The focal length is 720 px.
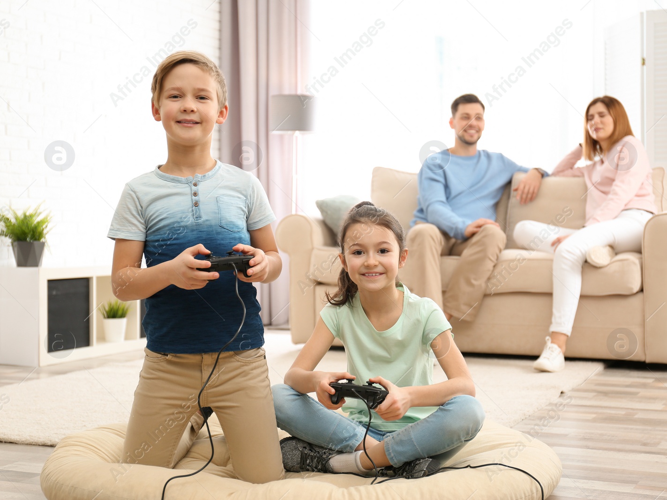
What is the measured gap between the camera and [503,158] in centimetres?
365

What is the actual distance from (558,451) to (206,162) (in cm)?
111

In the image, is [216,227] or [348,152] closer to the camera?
[216,227]

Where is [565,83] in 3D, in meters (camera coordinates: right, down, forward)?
(1.35, -0.97, 4.18)

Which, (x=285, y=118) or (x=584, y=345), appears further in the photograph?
(x=285, y=118)

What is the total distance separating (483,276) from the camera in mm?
3112

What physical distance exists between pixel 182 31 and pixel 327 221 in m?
1.93

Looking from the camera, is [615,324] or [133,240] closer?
[133,240]

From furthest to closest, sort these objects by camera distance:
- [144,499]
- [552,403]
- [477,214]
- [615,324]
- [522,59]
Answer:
[522,59]
[477,214]
[615,324]
[552,403]
[144,499]

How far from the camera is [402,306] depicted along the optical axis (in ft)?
5.18

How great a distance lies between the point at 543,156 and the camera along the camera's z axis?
14.0 ft

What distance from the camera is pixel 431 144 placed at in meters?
4.52

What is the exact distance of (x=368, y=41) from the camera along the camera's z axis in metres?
4.65

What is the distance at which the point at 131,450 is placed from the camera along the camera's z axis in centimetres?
141

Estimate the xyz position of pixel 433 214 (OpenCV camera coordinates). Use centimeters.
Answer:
(46, -17, 332)

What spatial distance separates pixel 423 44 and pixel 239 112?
1315 mm

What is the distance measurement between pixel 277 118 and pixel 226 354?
3.24m

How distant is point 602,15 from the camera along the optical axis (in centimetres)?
409

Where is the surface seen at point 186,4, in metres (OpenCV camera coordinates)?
(-0.96, -1.60, 4.70)

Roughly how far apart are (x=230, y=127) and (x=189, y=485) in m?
3.86

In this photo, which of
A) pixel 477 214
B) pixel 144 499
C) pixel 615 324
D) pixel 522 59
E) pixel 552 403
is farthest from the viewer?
pixel 522 59

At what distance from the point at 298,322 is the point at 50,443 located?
1.64m

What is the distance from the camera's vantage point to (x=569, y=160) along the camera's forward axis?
3.62 metres
